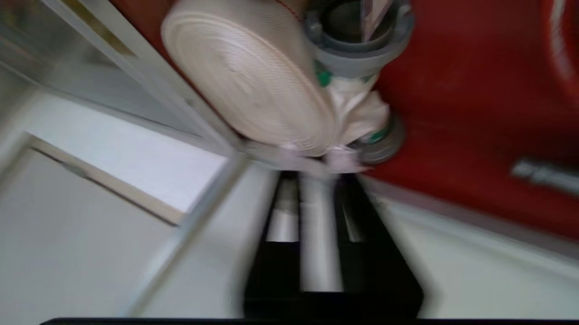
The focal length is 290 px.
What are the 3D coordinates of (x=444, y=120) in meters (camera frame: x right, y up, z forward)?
(0.222, 0.067, 0.435)

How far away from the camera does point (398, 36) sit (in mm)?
275

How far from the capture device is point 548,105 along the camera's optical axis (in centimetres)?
33.0

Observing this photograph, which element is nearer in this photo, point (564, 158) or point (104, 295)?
point (564, 158)

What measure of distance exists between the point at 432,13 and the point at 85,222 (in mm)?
867

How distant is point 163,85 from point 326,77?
0.196m

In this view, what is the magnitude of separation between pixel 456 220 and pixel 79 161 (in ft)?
3.025

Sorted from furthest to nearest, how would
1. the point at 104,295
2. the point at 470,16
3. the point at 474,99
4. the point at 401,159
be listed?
1. the point at 104,295
2. the point at 401,159
3. the point at 474,99
4. the point at 470,16

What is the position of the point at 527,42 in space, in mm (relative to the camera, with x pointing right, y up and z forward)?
(218, 116, 274)

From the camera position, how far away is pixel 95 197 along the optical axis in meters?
0.779

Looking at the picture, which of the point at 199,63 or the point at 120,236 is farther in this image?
the point at 120,236

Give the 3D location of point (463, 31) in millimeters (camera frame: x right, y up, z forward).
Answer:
(170, 135, 294)

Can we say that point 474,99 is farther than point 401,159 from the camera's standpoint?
No

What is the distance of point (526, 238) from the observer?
0.342 m

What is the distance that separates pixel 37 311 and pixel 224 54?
79.3 centimetres

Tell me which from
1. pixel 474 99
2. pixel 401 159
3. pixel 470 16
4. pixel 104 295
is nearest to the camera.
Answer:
pixel 470 16

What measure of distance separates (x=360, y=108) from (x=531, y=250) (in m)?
0.259

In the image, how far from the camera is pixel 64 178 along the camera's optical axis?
33.01 inches

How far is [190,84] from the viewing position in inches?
15.45

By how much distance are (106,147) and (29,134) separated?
381 millimetres

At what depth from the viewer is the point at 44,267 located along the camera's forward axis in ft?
2.404

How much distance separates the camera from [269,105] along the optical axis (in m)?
0.380

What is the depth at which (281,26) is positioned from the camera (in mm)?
288
